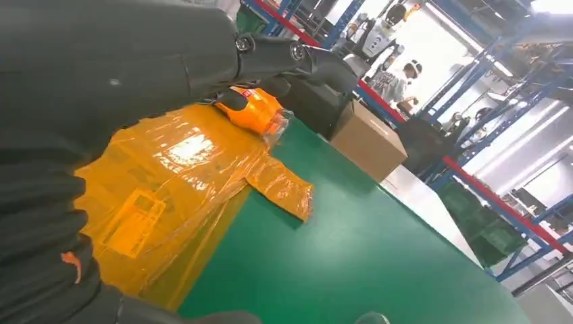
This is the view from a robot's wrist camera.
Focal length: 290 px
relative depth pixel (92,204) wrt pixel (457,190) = -224.5 cm
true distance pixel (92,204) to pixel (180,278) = 10.8 cm
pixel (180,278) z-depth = 27.7 cm
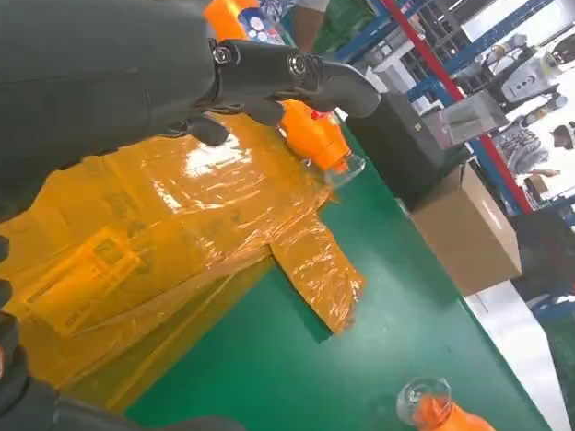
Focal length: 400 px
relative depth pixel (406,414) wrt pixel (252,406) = 13.9 cm
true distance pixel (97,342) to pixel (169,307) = 6.2 cm
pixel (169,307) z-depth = 30.0 cm
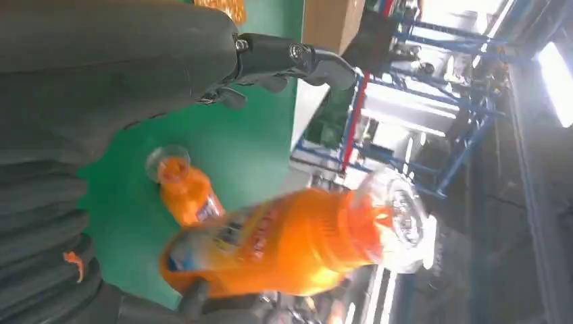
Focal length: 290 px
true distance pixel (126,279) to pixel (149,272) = 6.4 cm
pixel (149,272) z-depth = 55.0 cm
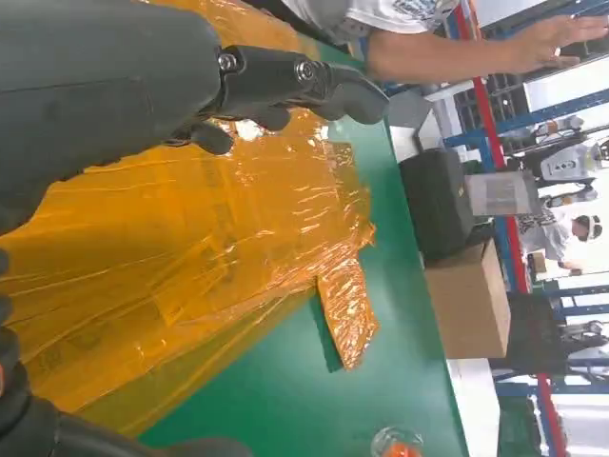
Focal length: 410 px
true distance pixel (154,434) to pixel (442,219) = 76.1 cm
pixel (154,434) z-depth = 26.8 cm
